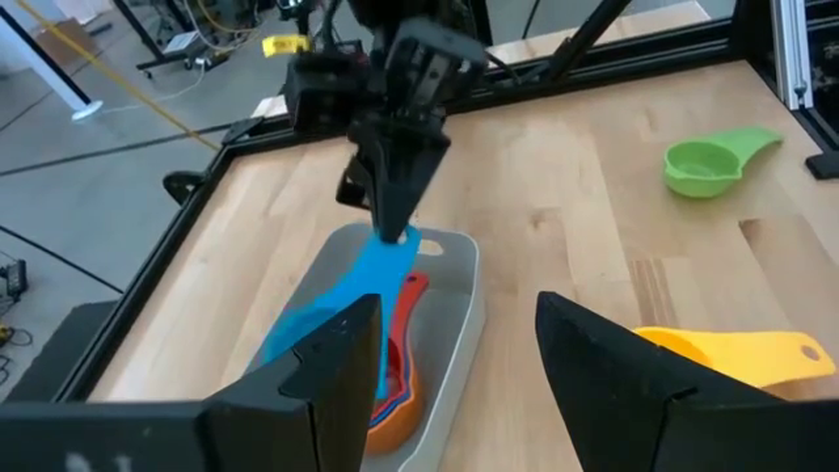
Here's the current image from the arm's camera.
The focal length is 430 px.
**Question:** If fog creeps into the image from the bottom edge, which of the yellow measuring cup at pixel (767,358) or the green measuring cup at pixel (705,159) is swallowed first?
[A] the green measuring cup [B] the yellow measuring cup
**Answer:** B

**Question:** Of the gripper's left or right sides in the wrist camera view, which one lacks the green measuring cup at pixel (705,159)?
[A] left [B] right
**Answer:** A

